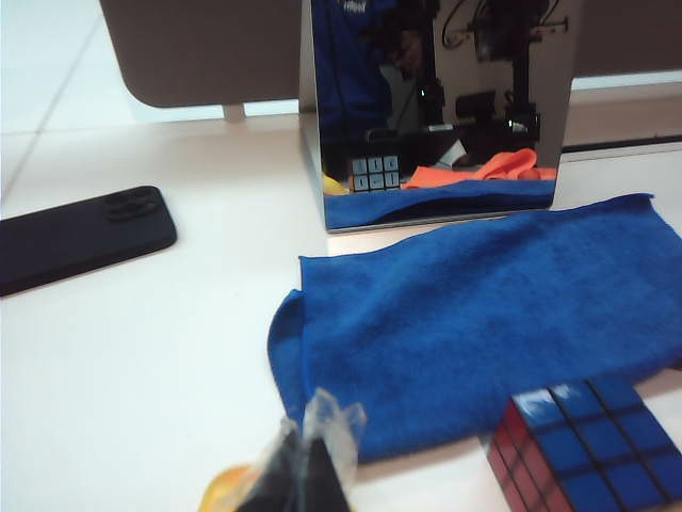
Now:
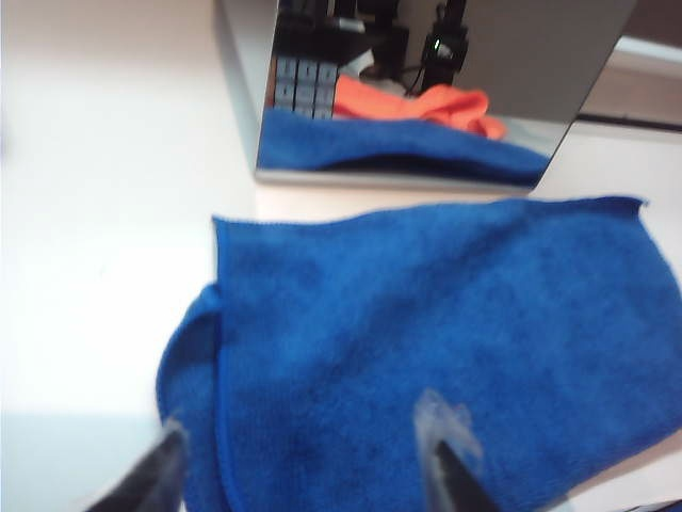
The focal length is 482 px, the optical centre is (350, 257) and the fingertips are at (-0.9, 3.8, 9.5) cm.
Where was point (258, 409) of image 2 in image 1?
[325, 353]
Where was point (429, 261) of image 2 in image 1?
[444, 260]
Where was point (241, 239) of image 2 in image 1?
[315, 265]
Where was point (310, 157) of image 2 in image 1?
[368, 214]
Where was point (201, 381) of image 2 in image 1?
[293, 345]
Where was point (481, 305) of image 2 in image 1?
[497, 289]
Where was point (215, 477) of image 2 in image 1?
[302, 393]
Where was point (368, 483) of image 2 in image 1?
[401, 396]
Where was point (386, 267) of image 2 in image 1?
[411, 267]
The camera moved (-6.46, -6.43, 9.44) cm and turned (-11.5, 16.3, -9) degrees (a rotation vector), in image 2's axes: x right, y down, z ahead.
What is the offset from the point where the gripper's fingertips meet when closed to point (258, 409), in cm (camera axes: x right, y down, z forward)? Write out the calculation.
In image 1: (325, 353)
Lens distortion: small
Without the rotation = (325, 353) rotated by (11.5, -16.3, 9) degrees = (176, 241)
Disparity in y = 241 − 409 = -168 px
Pixels from centre = 241 − 257 = -16 px
Depth = (focal length × move down − pixels from centre × move ahead) ÷ disparity = (482 × (-6.43) − (-16) × 9.44) ÷ (-168) = (-3099.26 − (-151.04)) ÷ (-168) = -2948.22 ÷ (-168) = 17.5 cm
Right of the camera = (x − centre x) × depth ÷ focal length = (258 − 350) × 17.5 ÷ 482 = -3.3 cm
Down from the camera = (y − centre y) × depth ÷ focal length = (409 − 257) × 17.5 ÷ 482 = 5.5 cm
Offset = (right, down, depth) − fingertips = (-3.3, 5.5, 17.5) − (-0.9, 3.8, 9.5) = (-2.4, 1.7, 8.0) cm
If I closed now, would that point be between the fingertips? no
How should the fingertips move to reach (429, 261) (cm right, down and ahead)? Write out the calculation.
In image 1: (444, 260)
Lens distortion: small
Without the rotation = (444, 260) rotated by (11.5, -16.3, 9) degrees = (312, 166)
Disparity in x = 312 − 429 = -117 px
Pixels from centre = 312 − 350 = -38 px
Depth = (focal length × move right − pixels from centre × move ahead) ÷ disparity = (482 × (-6.46) − (-38) × 9.44) ÷ (-117) = (-3113.72 − (-358.72)) ÷ (-117) = -2755 ÷ (-117) = 23.5 cm
Right of the camera = (x − centre x) × depth ÷ focal length = (429 − 350) × 23.5 ÷ 482 = 3.9 cm
Down from the camera = (y − centre y) × depth ÷ focal length = (261 − 257) × 23.5 ÷ 482 = 0.2 cm
Offset = (right, down, depth) − fingertips = (3.9, 0.2, 23.5) − (-0.9, 3.8, 9.5) = (4.8, -3.6, 14.0) cm
If I closed now, would that point be between the fingertips? no
